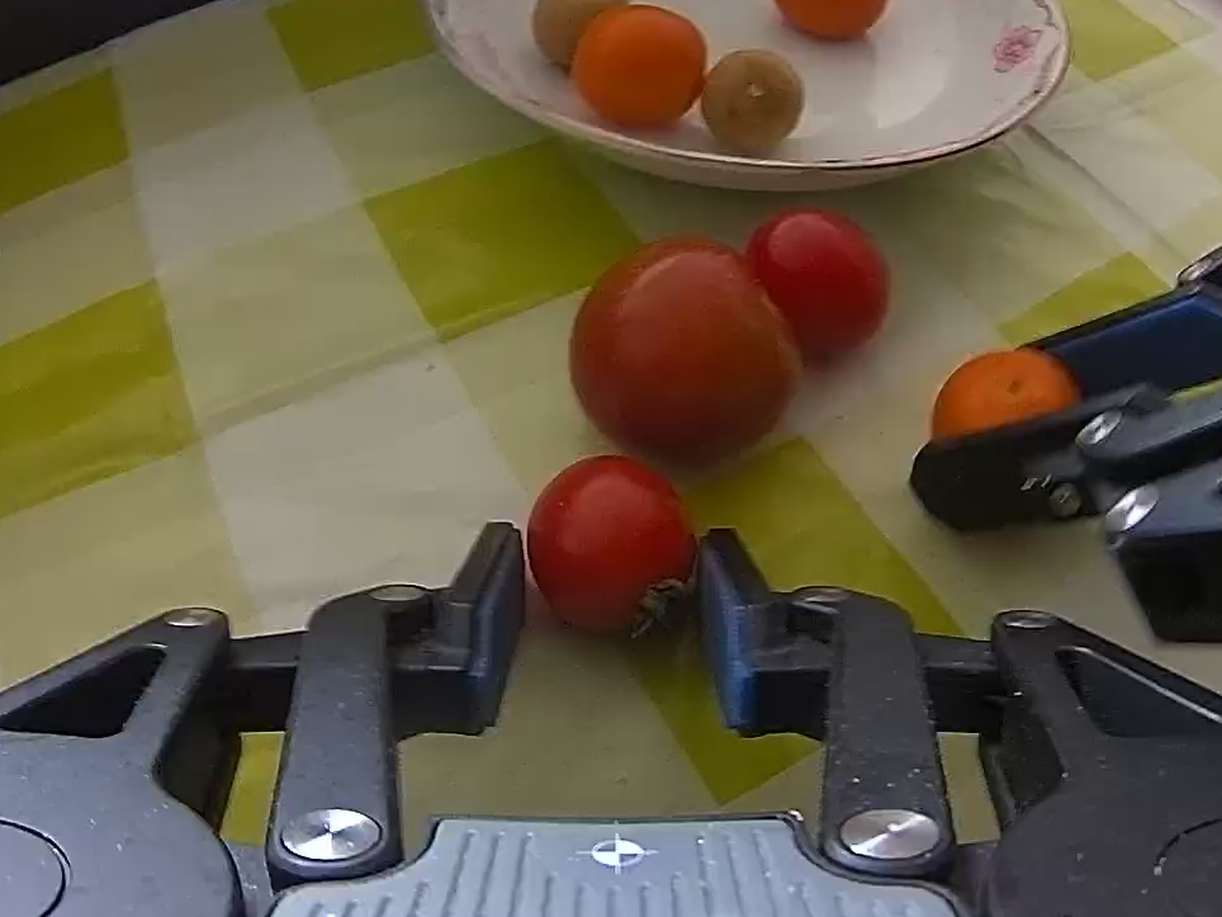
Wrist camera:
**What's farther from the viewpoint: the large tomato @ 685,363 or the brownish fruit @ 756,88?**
The brownish fruit.

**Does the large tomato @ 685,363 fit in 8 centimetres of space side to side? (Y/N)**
Y.

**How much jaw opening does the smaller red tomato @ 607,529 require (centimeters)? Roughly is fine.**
3 centimetres.

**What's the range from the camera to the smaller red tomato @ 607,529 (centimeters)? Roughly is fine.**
15 centimetres.

